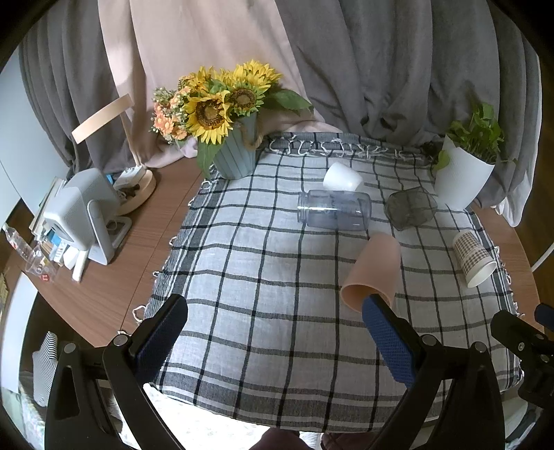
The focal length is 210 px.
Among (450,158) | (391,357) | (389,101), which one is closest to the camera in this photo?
(391,357)

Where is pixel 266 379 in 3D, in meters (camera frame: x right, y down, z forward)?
(-0.011, 0.190, 0.234)

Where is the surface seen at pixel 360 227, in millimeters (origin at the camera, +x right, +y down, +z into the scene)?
(152, -13, 355)

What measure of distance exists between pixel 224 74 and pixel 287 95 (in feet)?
0.527

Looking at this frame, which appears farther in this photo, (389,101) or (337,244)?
(389,101)

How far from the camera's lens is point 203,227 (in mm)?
413

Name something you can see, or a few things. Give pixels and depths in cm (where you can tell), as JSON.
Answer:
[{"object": "checked paper cup", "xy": [473, 258]}, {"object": "clear bluish cup", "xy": [334, 209]}, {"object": "dark glass cup", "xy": [410, 208]}, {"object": "white plant pot", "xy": [461, 180]}, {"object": "lamp", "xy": [142, 189], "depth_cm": 49.4}, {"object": "pink cup", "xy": [372, 270], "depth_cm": 24.8}]

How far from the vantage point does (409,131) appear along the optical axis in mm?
418

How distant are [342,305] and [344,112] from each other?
1.505ft

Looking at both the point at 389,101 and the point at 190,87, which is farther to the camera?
the point at 389,101

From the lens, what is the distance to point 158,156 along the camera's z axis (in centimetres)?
62.4

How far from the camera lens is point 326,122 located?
0.552 meters

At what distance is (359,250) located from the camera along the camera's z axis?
0.345 m

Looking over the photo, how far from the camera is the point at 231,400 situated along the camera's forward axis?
0.706 ft

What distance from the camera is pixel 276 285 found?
32.2 cm

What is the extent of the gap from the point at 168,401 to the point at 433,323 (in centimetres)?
41.8

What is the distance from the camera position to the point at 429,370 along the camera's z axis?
0.150ft

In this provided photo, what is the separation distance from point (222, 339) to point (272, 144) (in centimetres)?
49.3
